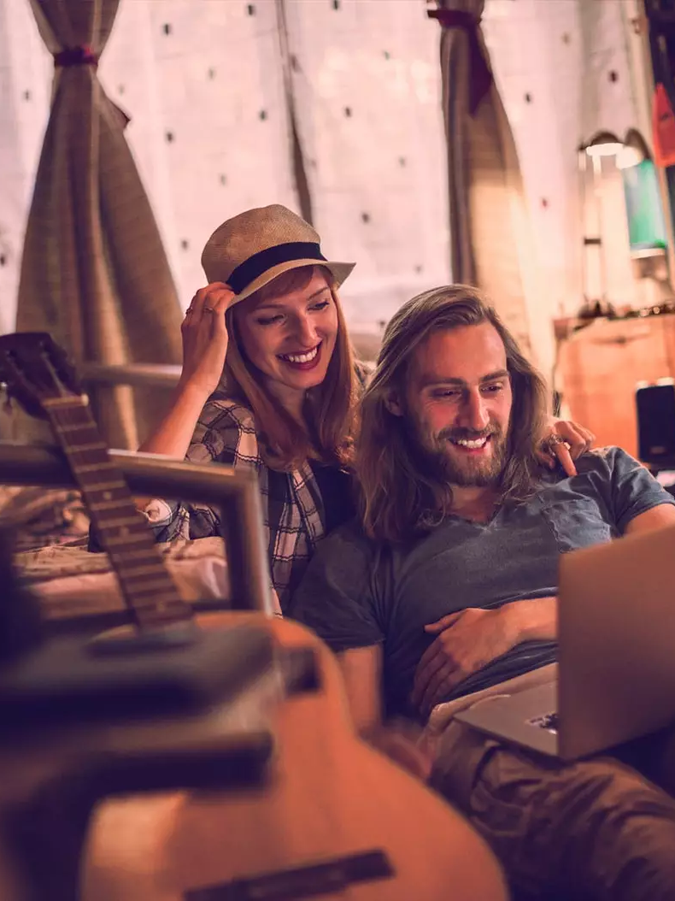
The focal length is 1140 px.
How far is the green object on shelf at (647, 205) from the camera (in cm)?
319.7
